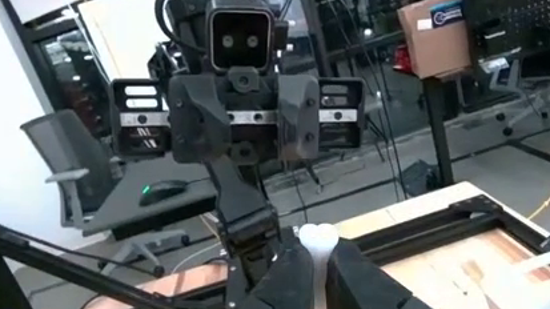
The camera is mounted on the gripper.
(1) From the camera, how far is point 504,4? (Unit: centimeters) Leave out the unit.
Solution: 204.7
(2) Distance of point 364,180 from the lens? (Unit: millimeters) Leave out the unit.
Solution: 3255
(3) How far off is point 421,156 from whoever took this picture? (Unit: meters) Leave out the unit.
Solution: 3.294
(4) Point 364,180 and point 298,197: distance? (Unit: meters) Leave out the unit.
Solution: 0.513
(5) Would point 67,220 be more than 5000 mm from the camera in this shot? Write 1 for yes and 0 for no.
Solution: 0
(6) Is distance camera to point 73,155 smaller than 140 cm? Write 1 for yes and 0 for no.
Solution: 0
